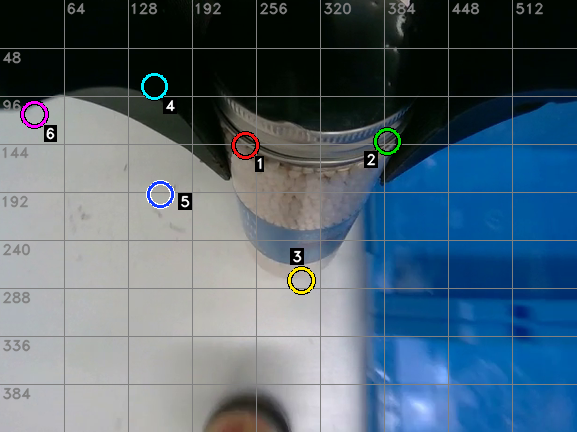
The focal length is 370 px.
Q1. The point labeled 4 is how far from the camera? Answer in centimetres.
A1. The distance from the camera to the point labeled 4 is 6.5 cm.

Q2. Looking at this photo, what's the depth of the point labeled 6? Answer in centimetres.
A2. The image puts the point labeled 6 at a depth of 34.7 cm.

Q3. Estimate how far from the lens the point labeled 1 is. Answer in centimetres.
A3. The point labeled 1 has a depth from the camera of 10.1 cm.

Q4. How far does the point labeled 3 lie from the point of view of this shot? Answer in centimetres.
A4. Measured from the camera, the point labeled 3 is 30.5 cm away.

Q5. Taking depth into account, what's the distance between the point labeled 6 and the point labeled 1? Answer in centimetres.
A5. Taking depth into account, the point labeled 6 and the point labeled 1 are 34.7 cm apart.

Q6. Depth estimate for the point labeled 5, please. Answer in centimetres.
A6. In this image, the depth of the point labeled 5 is roughly 32.5 cm.

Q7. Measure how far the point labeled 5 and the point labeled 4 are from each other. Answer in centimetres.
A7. Between the point labeled 5 and the point labeled 4, the distance is 27.5 cm.

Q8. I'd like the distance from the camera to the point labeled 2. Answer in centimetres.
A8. In camera coordinates, the point labeled 2 has a depth of 9.7 cm.

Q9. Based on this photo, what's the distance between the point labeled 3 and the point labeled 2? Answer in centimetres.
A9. The point labeled 2 lies at a distance from the point labeled 3 of about 22.1 cm.

